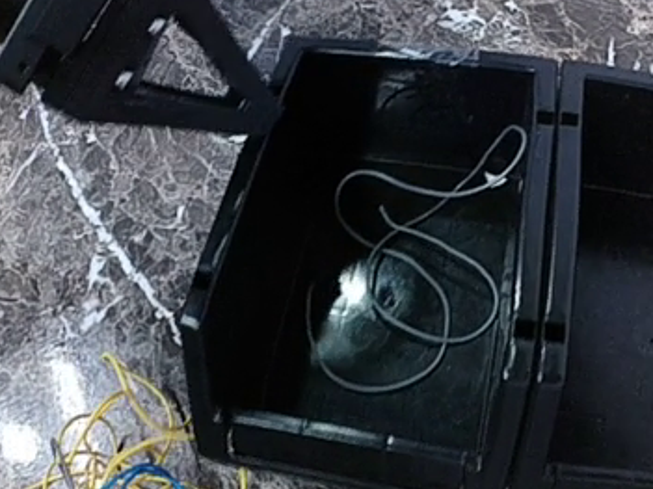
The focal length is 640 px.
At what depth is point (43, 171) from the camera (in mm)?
373

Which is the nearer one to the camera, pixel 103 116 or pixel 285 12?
pixel 103 116

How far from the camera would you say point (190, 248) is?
12.84 inches

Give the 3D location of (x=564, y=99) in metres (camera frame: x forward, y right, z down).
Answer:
(0.236, 0.093, -0.058)

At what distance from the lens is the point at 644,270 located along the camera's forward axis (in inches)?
10.78

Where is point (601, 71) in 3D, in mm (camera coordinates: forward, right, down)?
(240, 112, -73)

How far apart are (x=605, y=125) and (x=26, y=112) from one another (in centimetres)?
36.3

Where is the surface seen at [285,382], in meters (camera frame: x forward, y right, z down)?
(0.281, -0.019, 0.061)

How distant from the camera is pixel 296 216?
29.4cm

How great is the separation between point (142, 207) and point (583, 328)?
0.779 ft

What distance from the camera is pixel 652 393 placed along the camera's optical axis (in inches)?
9.72

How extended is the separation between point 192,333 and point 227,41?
0.344 feet

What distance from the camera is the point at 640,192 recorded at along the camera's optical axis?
289mm

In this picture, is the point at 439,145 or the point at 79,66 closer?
the point at 79,66

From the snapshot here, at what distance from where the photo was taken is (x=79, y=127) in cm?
38.7

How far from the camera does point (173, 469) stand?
0.888 feet

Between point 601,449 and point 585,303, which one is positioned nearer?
point 601,449

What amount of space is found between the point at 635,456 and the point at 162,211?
0.871ft

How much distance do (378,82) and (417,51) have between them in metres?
0.024

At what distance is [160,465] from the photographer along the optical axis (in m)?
0.273

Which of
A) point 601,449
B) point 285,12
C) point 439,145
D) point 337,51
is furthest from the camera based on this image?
point 285,12

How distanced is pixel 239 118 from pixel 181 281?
11.1cm

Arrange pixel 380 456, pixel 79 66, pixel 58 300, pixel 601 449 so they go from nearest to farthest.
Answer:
pixel 79 66
pixel 380 456
pixel 601 449
pixel 58 300
